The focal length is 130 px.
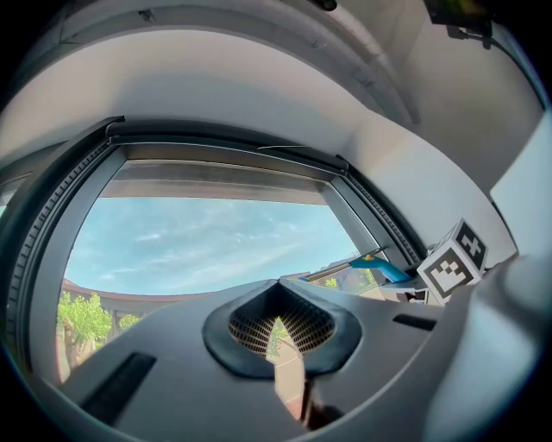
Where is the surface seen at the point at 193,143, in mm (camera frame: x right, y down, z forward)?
(-184, -165, 240)

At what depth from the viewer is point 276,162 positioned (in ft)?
1.313

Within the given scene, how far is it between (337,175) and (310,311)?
0.575 meters

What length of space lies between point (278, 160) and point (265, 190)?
127mm

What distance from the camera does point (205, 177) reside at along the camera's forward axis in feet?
1.228

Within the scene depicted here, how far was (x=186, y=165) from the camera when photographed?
1.067 feet

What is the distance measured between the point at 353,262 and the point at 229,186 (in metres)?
0.413

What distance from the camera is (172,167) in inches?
12.02

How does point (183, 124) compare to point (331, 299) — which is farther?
point (183, 124)

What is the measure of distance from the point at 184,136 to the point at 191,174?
0.137 metres

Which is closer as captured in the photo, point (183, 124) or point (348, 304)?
point (348, 304)

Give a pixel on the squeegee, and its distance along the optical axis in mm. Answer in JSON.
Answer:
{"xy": [379, 266], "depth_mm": 215}

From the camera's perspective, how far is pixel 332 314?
56 millimetres

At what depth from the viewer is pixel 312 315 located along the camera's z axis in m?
0.067

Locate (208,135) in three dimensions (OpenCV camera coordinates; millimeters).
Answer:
(-162, -195, 262)

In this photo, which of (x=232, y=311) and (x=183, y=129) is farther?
(x=183, y=129)

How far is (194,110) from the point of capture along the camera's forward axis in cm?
27.9

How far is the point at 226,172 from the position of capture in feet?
1.279
